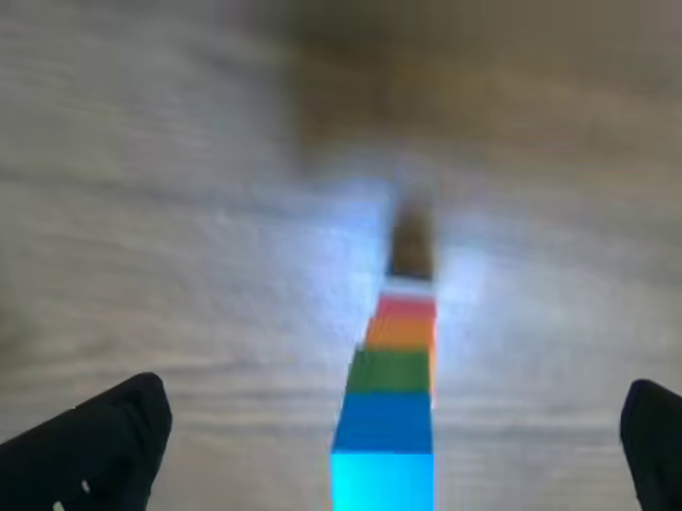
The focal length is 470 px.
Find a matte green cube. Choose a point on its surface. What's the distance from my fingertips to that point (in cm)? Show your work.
Where the fingertips would meet: at (392, 403), depth ≈ 9.9 cm
Matte green cube: at (385, 371), depth ≈ 14.4 cm
Forward = object depth - fingertip depth = 14.4 - 9.9 = 4.5 cm
Right of the fingertips ≈ -0.2 cm
Down from the fingertips ≈ 0.4 cm
Distance = sqrt(forward^2 + right^2 + down^2) = sqrt(4.5^2 + (-0.2)^2 + 0.4^2) = 4.5 cm
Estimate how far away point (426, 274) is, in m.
0.234
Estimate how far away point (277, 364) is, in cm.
25.4
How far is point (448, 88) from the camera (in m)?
0.207
